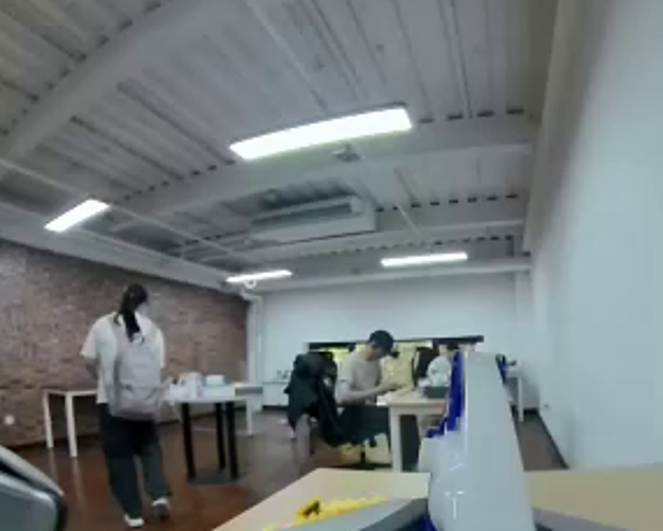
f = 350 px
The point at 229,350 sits 5.9 metres from the camera.
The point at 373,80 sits 2.8 metres from the camera.
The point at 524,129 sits 2.8 metres from the camera.
